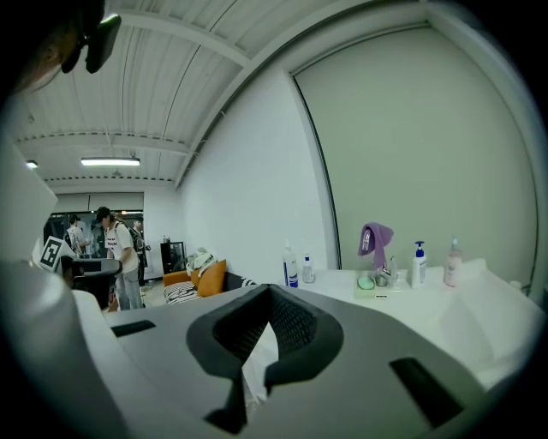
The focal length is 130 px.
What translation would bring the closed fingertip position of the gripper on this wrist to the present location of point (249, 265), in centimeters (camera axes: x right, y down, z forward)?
(-19.4, 32.9, 99.2)

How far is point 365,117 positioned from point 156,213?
4309 mm

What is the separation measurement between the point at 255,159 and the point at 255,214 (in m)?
0.449

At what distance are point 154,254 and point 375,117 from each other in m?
4.482

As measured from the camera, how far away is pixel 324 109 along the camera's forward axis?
0.723m

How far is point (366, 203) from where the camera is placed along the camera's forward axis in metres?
0.631

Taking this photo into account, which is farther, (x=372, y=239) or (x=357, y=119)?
(x=357, y=119)

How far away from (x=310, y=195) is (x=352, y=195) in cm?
25.9

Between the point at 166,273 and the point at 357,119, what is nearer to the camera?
the point at 357,119

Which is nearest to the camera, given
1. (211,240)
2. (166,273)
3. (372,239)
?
(372,239)

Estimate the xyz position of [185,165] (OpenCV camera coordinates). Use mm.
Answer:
(-1863, -1200, 2341)

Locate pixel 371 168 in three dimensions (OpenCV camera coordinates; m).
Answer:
(0.554, -0.300, 0.593)

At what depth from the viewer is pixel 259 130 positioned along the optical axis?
0.951 m

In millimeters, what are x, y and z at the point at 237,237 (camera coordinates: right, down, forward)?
(-331, 144, 1201)

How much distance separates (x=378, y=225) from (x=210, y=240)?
5.981 ft

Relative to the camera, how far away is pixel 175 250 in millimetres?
2859

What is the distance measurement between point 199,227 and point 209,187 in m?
0.775

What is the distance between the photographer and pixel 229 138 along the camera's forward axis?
1.297 metres

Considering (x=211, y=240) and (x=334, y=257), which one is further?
(x=211, y=240)

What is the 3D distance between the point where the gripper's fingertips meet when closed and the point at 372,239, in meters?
0.415

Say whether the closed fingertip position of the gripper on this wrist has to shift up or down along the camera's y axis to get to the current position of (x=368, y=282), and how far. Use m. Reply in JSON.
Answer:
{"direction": "down", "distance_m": 0.187}

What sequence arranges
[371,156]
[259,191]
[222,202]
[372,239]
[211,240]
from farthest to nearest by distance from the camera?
[211,240], [222,202], [259,191], [371,156], [372,239]

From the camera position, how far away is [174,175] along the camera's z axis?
2.915 m

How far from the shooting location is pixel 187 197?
261.2cm

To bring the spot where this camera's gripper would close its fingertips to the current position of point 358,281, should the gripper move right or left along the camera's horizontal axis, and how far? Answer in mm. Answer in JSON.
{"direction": "right", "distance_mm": 367}

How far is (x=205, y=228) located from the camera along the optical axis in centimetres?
180.9

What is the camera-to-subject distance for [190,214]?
240.6 centimetres
